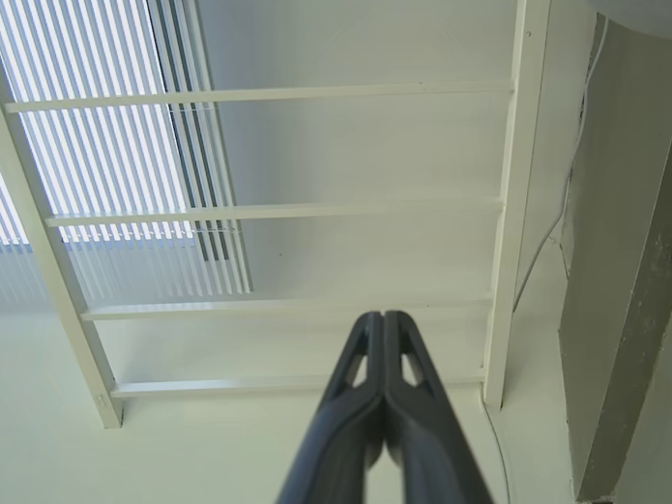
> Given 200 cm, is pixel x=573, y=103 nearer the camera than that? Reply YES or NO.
YES
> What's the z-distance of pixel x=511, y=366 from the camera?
I'd estimate 101.6 cm.
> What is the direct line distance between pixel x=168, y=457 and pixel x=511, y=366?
Roughly 77.8 cm in a straight line.
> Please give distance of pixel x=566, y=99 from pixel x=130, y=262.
They're about 98.1 cm apart.
